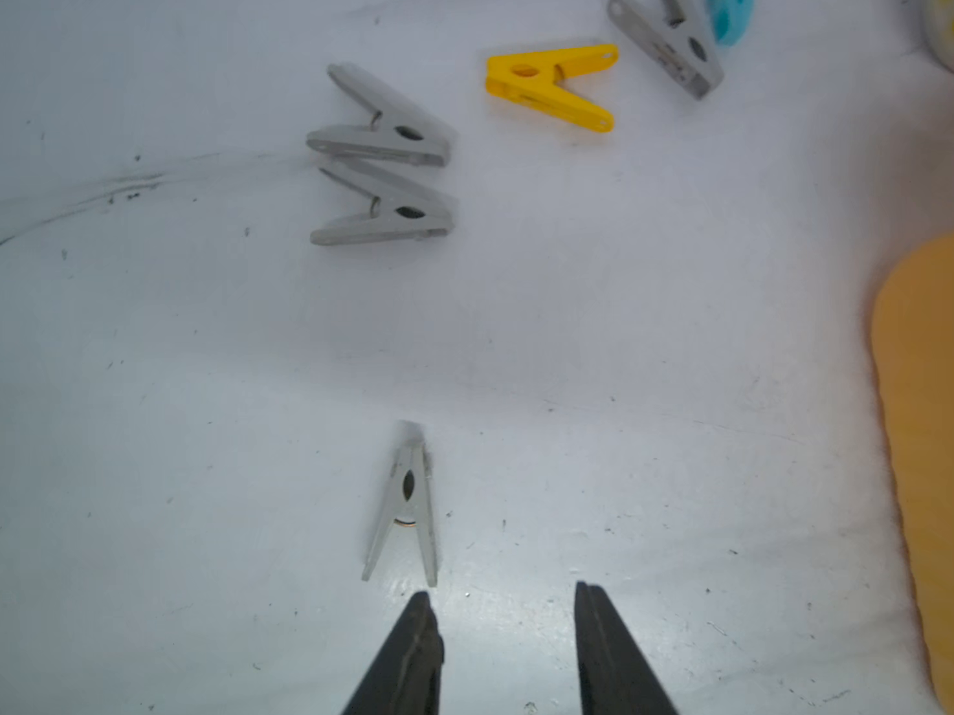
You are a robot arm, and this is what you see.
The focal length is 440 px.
How big a vertical shift, in the tool frame, aims the gripper at the yellow clothespin at 554,85? Use centimeters. No need to be exact. Write numbers in words.
Ten centimetres up.
How far forward along the gripper's axis does the grey clothespin at 410,501 sit relative to the gripper's fingertips? Use centimeters. No need to be exact. Write numbers in words.
Eight centimetres.
For a straight-on approach to the teal peg at 729,2, what lateral and vertical repositioning does the gripper need first? Use centimeters. No need to be exact. Write numbers in words.
Ten centimetres right, thirteen centimetres up.
Identify whether the grey clothespin at 410,501 is left or right of the gripper in the image.
Left.
Can you tell me how I should move the hand, sideways, vertically and forward or back, to get to the grey peg at 668,36? Use centimeters. No need to be exact. Write numbers in words.
Seven centimetres right, twelve centimetres up, sixteen centimetres forward.
What depth does the camera see the yellow clothespin at 554,85 at? Use centimeters. No need to be exact. Write numbers in words.
Eighteen centimetres.
In gripper-forward terms, how far away is the teal peg at 729,2 from the tips? Use centimeters. No need to be exact. Write numbers in words.
Seventeen centimetres.
